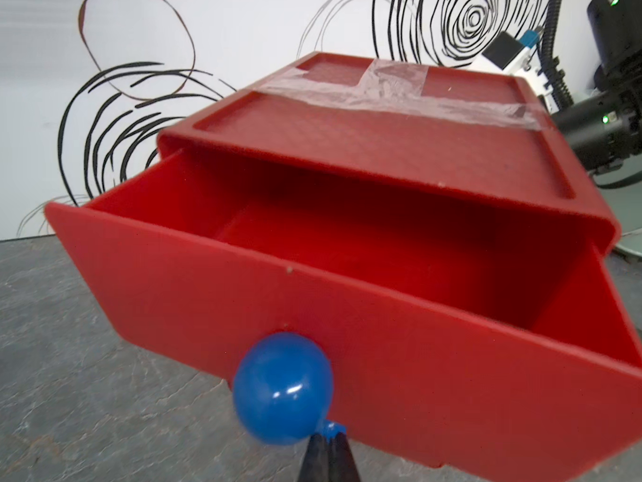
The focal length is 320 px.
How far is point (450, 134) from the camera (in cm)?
15.9
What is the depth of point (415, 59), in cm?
50.3
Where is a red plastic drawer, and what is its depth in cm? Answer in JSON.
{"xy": [367, 344], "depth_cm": 9.6}
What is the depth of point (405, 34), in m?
0.476
